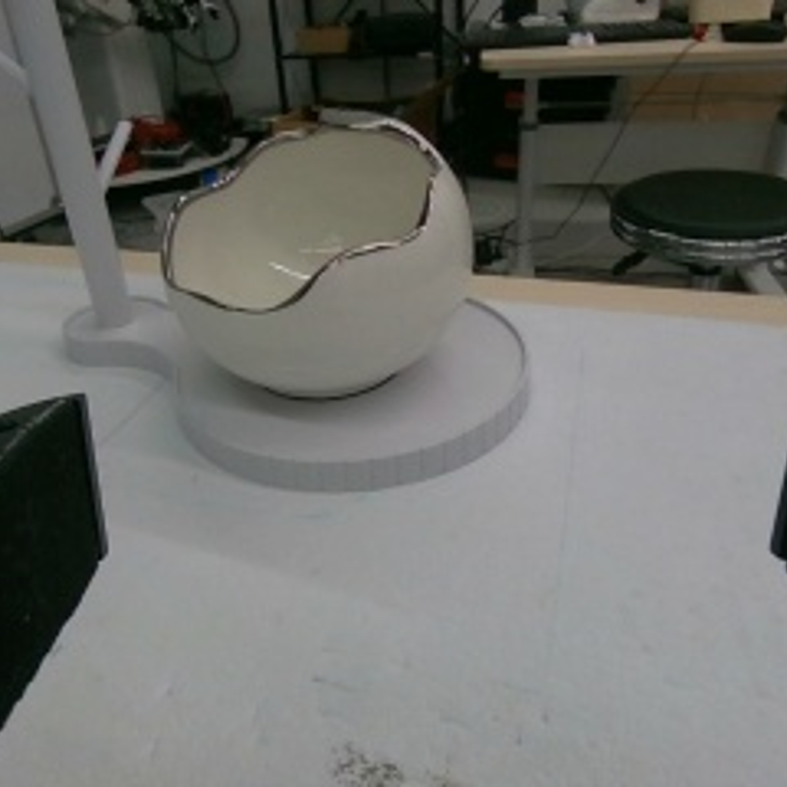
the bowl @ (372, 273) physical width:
122 millimeters.
